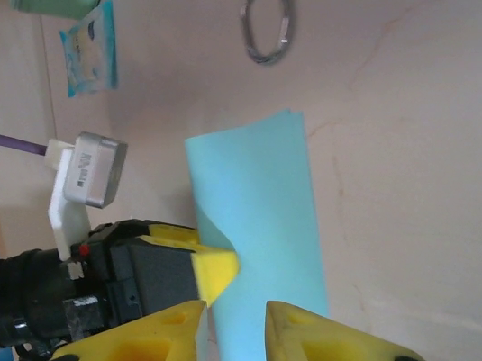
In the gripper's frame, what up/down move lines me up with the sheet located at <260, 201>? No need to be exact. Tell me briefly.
Go 35 mm down.

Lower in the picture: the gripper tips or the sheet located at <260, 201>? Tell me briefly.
In the picture, the gripper tips appear lower than the sheet located at <260, 201>.

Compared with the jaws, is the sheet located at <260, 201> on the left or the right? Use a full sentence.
The sheet located at <260, 201> is positioned to the gripper's right.

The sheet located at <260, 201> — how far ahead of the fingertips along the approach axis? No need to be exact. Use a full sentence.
In the pointing direction, the distance still to close between the jaws and the sheet located at <260, 201> is 130 mm.

